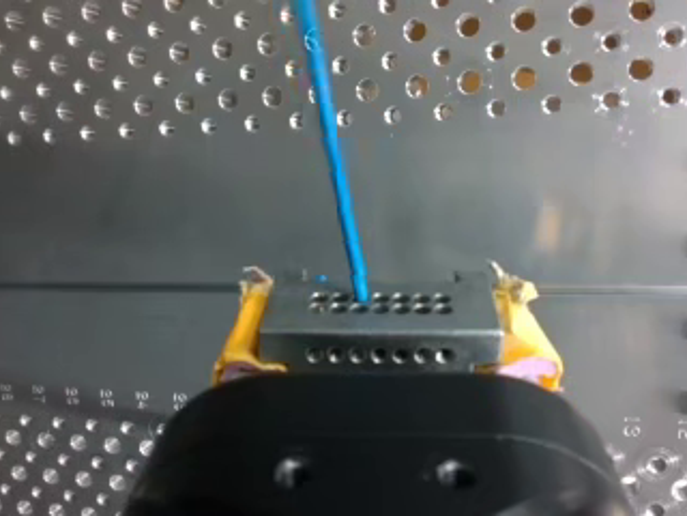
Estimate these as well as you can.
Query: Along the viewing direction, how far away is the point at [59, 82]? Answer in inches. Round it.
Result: approx. 12 inches
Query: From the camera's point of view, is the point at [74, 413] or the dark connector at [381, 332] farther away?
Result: the point at [74, 413]
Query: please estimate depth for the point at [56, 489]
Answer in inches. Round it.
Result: approx. 14 inches
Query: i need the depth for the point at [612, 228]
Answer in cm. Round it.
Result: approx. 24 centimeters
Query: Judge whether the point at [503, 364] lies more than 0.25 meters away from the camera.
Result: no
